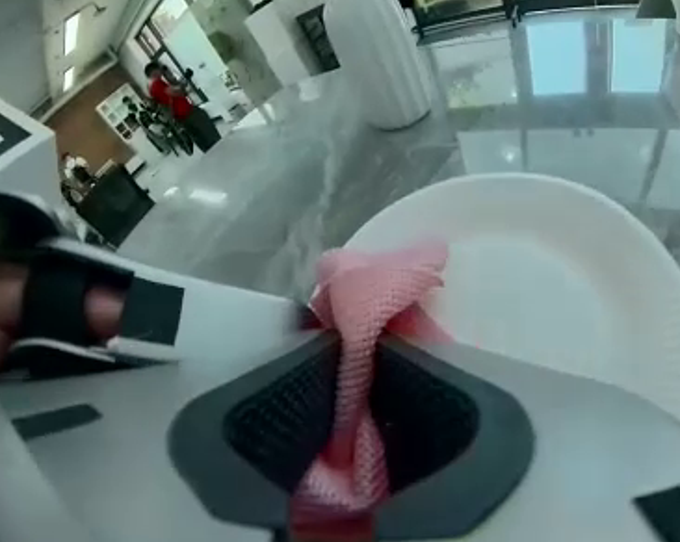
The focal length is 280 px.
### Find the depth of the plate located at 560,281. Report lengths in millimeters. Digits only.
93

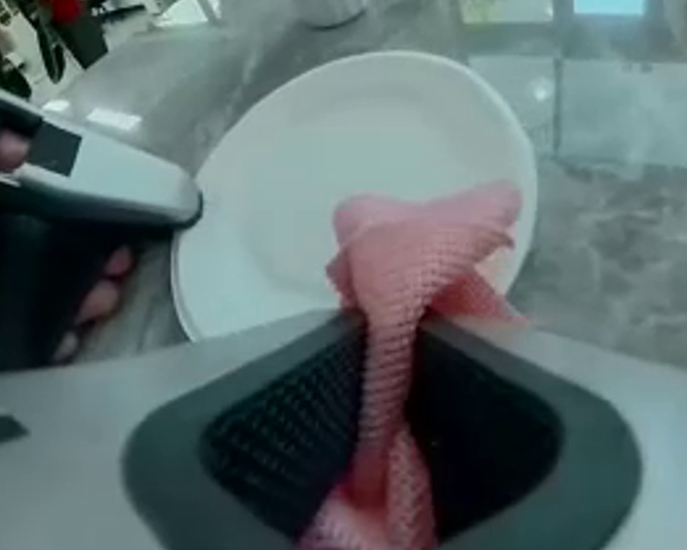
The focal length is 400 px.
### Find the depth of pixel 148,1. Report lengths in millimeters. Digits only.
3357

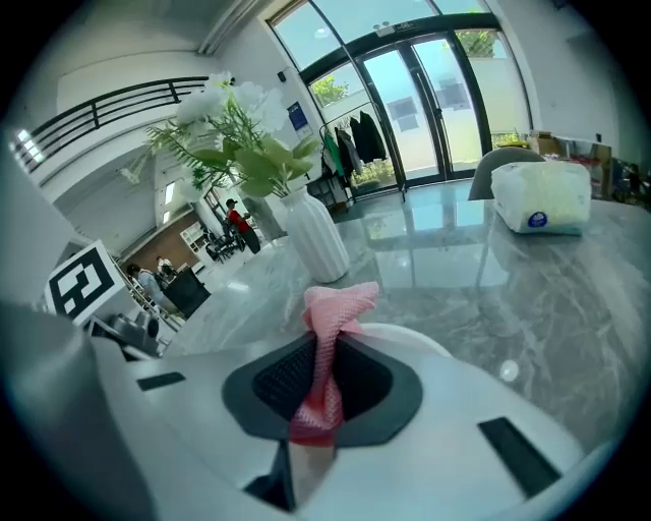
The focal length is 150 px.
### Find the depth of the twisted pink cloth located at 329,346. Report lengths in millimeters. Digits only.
95

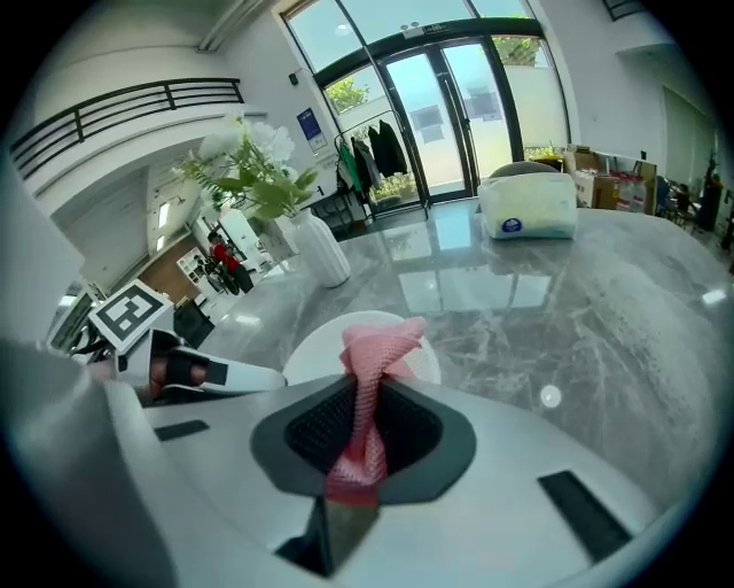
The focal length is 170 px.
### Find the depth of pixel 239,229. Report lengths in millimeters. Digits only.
3480

